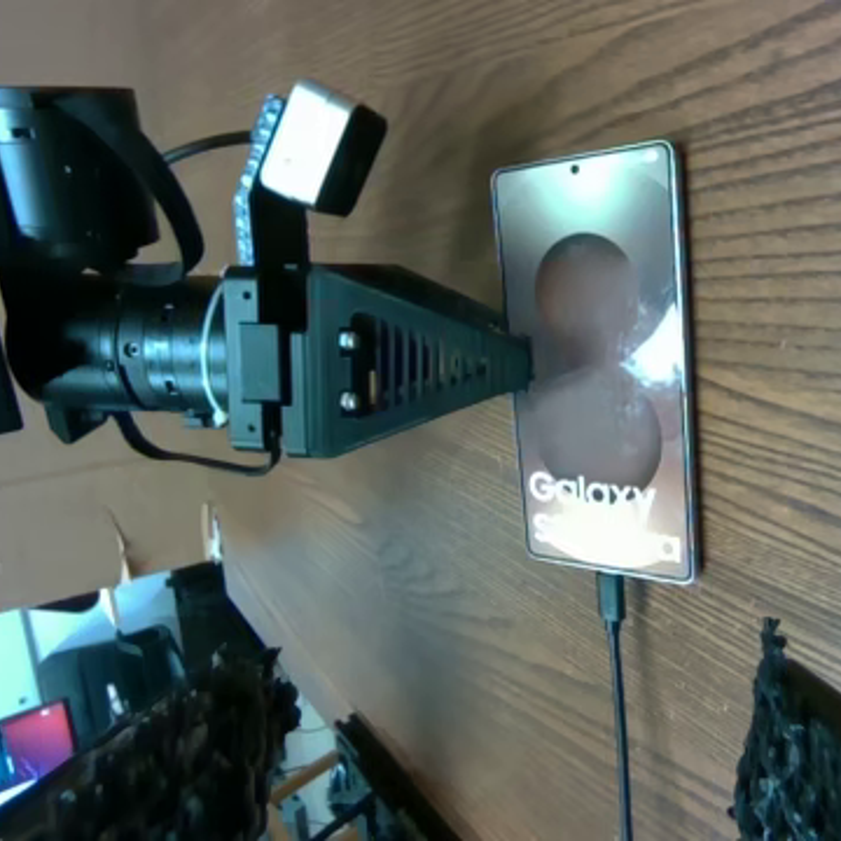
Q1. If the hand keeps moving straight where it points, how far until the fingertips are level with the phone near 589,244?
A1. Approx. 22.6 cm

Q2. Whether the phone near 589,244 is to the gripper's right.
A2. Yes

